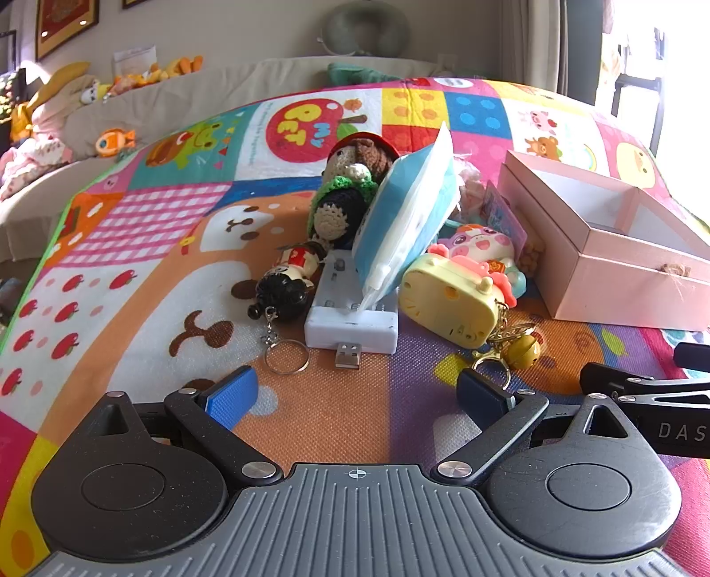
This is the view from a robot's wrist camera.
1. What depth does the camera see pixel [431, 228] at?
around 0.17 m
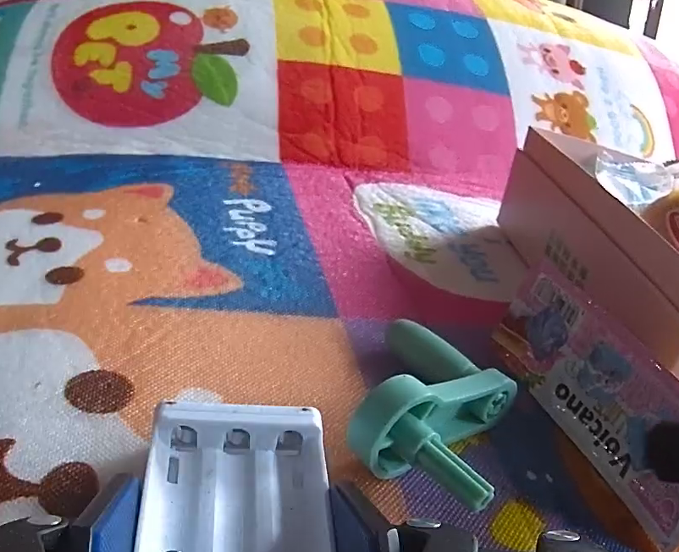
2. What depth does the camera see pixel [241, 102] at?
around 0.43 m
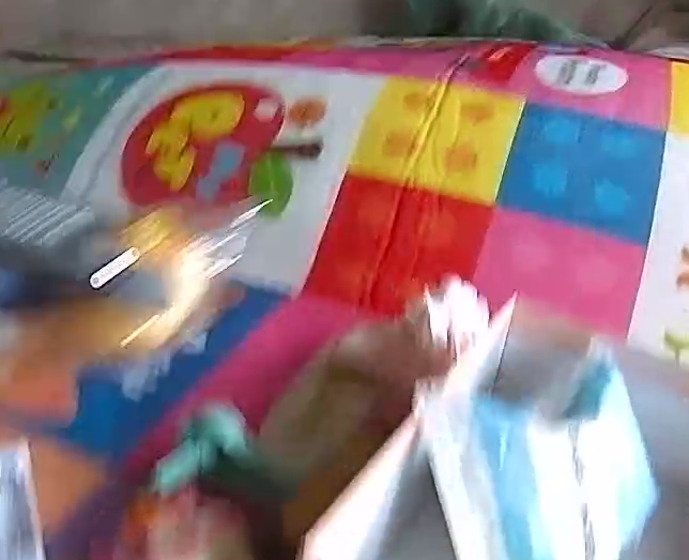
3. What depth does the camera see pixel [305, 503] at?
around 0.27 m
